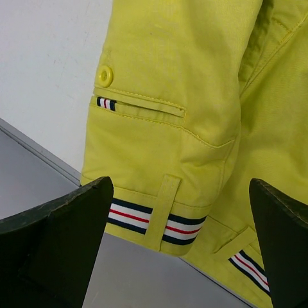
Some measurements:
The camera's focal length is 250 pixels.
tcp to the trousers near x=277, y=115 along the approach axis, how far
Roughly 5.0 cm ahead of the tips.
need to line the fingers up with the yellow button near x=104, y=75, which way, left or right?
For the yellow button near x=104, y=75, it's left.
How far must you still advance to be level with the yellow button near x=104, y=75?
Roughly 8.2 cm ahead of the tips.
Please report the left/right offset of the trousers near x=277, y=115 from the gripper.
From here, 6.6 cm right.
